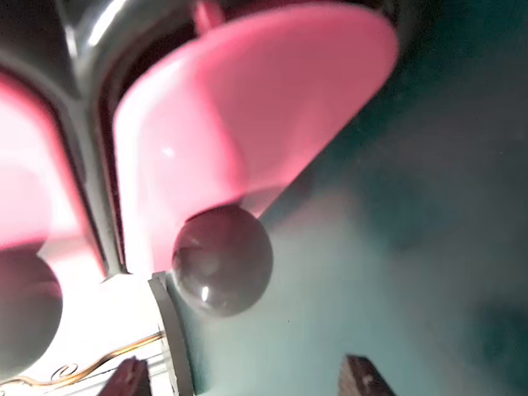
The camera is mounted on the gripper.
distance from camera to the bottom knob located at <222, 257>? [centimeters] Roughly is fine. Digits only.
11
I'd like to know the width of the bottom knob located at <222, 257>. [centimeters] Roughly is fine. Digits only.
3
